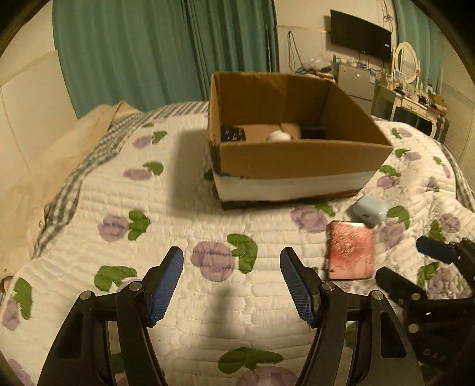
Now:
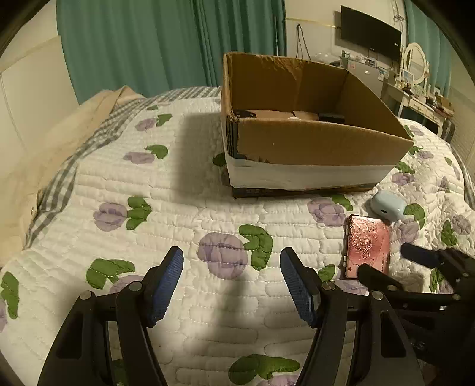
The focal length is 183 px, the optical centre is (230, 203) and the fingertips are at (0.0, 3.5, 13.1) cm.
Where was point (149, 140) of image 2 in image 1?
[146, 157]
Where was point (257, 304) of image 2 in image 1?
[244, 304]
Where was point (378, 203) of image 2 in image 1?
[359, 208]
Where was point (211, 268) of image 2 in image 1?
[203, 272]
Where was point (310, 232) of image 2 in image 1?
[292, 238]
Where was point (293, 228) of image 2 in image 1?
[276, 235]
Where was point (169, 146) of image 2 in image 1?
[164, 163]
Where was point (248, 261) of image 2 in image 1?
[236, 265]
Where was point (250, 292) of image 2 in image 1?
[238, 293]
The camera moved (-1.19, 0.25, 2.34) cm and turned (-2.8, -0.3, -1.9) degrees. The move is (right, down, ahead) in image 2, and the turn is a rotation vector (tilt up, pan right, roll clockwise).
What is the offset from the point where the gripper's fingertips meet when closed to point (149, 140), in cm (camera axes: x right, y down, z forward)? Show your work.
In image 1: (146, 157)
Lens distortion: too large to triangulate
Estimated depth ≈ 25.7 cm
Right of the camera ≈ -12.9 cm
Down from the camera ≈ -9.9 cm
From the fingertips = (right, down, depth) - fingertips = (-12.9, -9.9, 25.7) - (0.0, 3.5, 13.1) = (-12.9, -13.4, 12.6) cm
Between the fingers? no
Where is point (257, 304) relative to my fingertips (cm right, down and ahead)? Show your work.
In image 1: (244, 304)
Lens distortion: too large to triangulate
Estimated depth ≈ 14.1 cm
Right of the camera ≈ 2.3 cm
Down from the camera ≈ 8.9 cm
From the fingertips = (right, down, depth) - fingertips = (2.3, 8.9, 14.1) - (0.0, 3.5, 13.1) = (2.3, 5.4, 1.0) cm
Between the fingers? no
